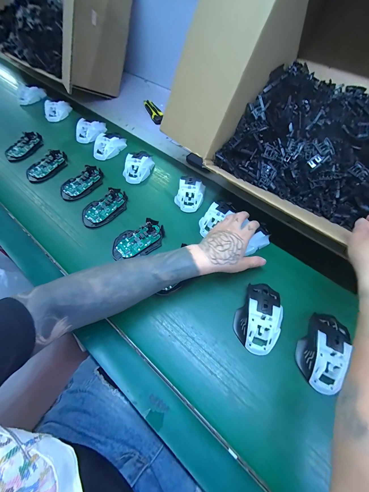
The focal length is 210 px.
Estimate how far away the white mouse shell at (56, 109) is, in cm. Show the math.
Edges: (44, 110), (72, 110)
Actual span ≈ 9.3 cm
Span in pixels = 72 − 44 = 28 px
Depth = focal length × actual span / span in pixels = 210 × 9.3 / 28 = 69.8 cm
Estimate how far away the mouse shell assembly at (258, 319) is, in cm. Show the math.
Edges: (259, 283), (259, 355)
Actual span ≈ 12.3 cm
Span in pixels = 355 − 283 = 72 px
Depth = focal length × actual span / span in pixels = 210 × 12.3 / 72 = 35.9 cm
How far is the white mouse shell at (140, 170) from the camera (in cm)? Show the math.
Edges: (138, 152), (138, 184)
Actual span ≈ 8.4 cm
Span in pixels = 184 − 152 = 32 px
Depth = focal length × actual span / span in pixels = 210 × 8.4 / 32 = 55.1 cm
